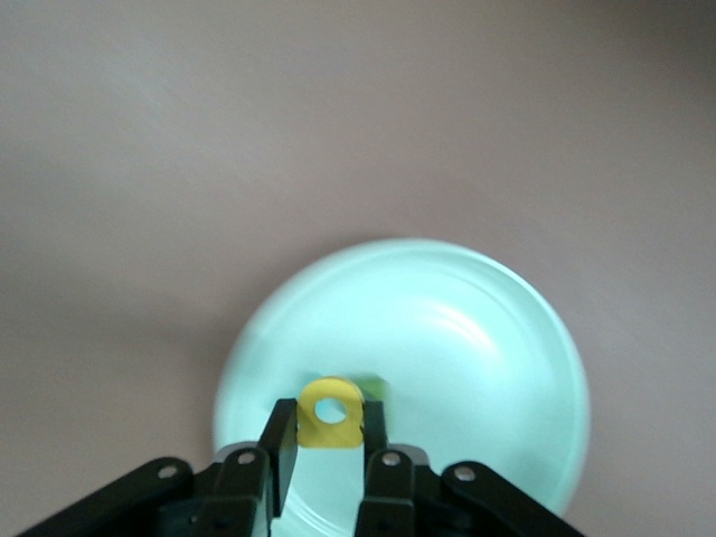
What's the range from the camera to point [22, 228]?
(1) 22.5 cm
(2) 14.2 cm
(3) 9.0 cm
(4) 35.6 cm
1
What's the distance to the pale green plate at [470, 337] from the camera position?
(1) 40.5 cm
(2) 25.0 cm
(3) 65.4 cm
2
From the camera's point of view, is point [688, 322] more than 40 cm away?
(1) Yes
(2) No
2
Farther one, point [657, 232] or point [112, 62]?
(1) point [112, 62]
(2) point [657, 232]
2
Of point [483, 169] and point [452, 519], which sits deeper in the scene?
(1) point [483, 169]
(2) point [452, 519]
1
